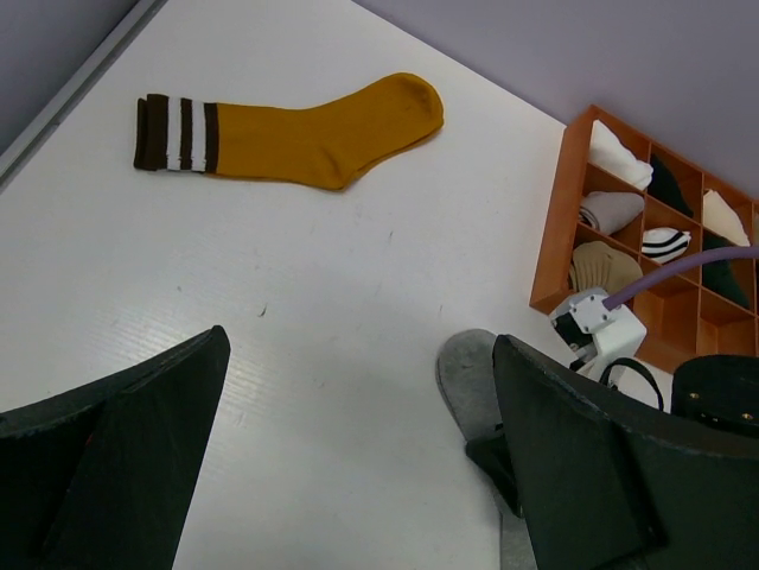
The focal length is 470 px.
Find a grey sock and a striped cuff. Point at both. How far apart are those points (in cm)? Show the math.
Grey sock: at (465, 359), depth ~ 43.7 cm
Striped cuff: at (178, 130), depth ~ 41.0 cm
Difference in the image plane ~ 33.2 cm
Depth difference = 43.7 - 41.0 = 2.7 cm
Straight-line distance = sqrt(difference in the image plane**2 + depth difference**2) = sqrt(33.2**2 + 2.7**2) = 33.3 cm
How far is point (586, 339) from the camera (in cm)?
29.0
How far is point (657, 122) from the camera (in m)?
0.551
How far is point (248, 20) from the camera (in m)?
0.485
